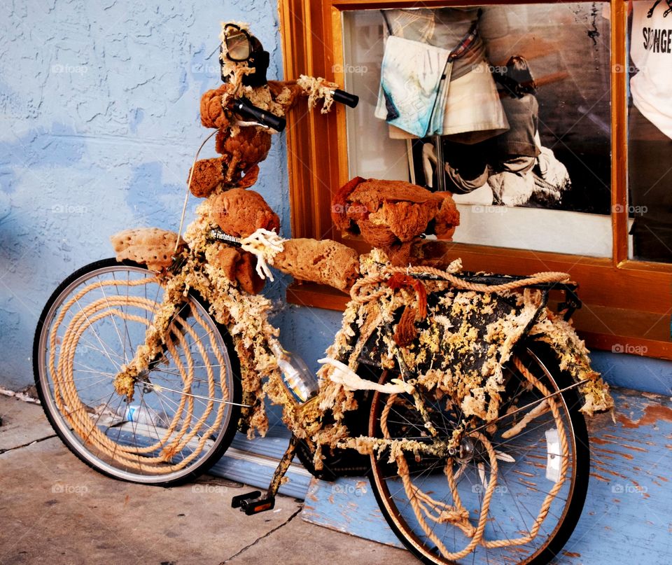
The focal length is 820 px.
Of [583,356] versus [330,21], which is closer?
[583,356]

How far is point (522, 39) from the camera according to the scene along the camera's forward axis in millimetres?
3119

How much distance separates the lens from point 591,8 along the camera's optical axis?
9.58ft

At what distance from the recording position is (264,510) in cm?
328

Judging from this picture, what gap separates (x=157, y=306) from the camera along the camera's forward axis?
11.7ft

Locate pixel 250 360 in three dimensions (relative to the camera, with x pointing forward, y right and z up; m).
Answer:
(3.43, -0.36, -0.33)

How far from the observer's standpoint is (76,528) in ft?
11.2

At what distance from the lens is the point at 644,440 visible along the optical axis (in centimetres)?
285

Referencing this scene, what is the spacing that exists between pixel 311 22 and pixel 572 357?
1799mm

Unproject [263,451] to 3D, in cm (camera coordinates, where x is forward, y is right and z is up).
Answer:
(376, -33, -77)

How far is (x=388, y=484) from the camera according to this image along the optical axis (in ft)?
10.7

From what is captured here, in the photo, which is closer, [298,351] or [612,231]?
[612,231]

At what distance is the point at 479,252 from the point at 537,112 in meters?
0.61

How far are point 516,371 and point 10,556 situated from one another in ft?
6.87

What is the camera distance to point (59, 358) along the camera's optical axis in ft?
13.9

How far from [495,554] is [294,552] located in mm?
770

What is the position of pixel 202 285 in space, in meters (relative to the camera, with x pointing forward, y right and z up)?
(3.36, -0.55, -0.01)

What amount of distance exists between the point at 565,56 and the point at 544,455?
148 centimetres

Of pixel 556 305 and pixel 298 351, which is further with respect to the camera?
pixel 298 351

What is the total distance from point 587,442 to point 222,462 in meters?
1.78

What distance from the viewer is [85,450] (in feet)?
12.8
